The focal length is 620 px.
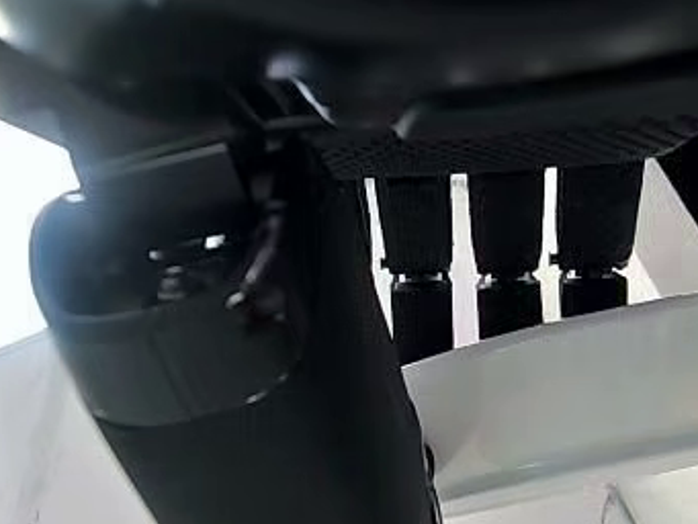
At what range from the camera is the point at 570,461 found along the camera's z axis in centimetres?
12.9

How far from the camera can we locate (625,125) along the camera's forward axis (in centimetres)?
6.1

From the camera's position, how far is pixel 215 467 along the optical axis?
61 millimetres

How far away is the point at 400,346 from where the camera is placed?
16.0cm

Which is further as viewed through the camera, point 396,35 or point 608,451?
point 608,451

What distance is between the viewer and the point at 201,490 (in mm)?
62

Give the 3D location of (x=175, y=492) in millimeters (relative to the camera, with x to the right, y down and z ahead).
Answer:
(-18, 23, 62)

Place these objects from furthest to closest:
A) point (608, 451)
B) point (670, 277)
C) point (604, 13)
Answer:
point (670, 277), point (608, 451), point (604, 13)

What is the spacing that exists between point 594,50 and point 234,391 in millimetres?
42

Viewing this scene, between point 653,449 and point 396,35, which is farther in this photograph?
point 653,449

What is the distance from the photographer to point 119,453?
61 mm

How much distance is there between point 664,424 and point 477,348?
47 millimetres

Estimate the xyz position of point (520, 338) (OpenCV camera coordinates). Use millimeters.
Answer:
(37, 16, 128)

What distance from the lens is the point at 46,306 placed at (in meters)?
0.056

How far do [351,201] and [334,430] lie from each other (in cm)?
2.5

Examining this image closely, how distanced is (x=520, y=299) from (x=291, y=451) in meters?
0.105

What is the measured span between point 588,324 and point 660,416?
0.028 m

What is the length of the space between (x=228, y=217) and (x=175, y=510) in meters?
0.031

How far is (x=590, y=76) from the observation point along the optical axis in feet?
0.167

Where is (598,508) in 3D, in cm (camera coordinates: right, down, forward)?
(27.9, 27.6, 64.3)

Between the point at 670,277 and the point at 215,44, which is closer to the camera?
the point at 215,44

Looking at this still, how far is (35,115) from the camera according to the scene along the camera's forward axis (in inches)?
2.30

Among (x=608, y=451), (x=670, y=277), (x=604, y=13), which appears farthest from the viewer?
(x=670, y=277)
